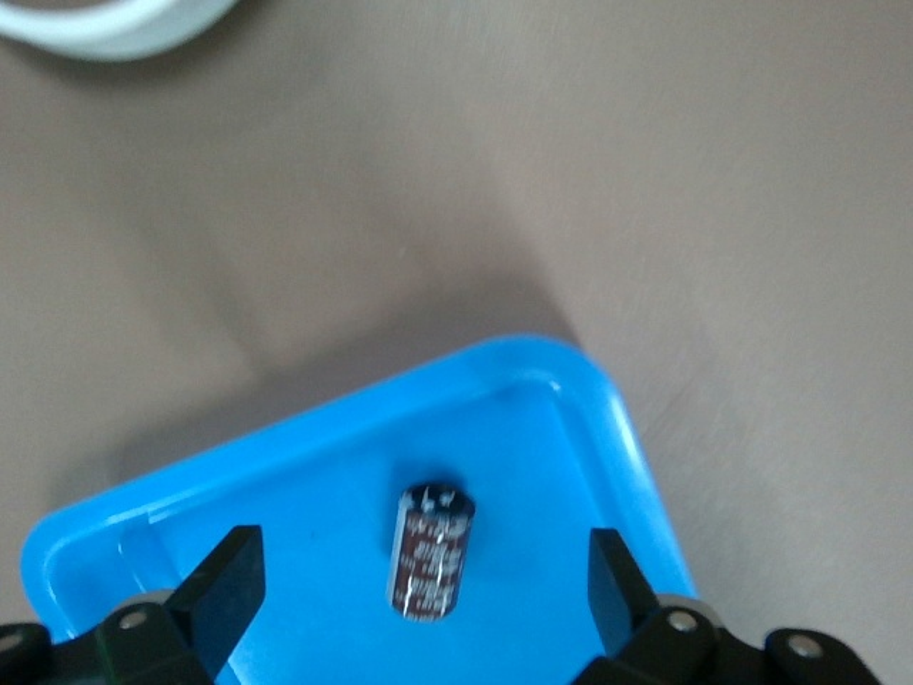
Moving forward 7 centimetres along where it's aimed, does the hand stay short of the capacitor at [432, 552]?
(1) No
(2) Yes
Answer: (1)
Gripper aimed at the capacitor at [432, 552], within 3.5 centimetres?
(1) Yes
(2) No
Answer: (1)
